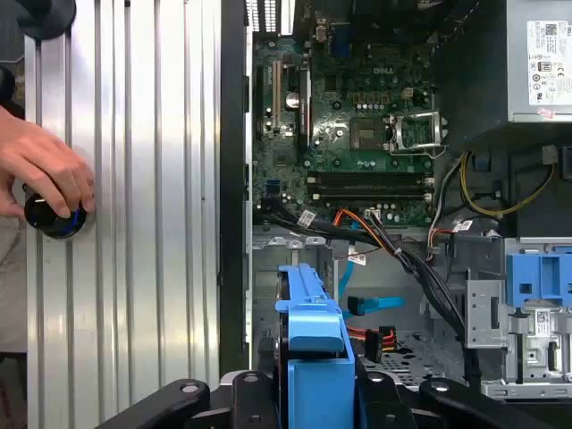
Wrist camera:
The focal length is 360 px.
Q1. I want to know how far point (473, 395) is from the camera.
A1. Looks like 10.3 cm.

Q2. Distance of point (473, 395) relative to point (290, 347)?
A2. Roughly 5.6 cm.

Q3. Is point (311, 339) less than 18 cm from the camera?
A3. Yes.

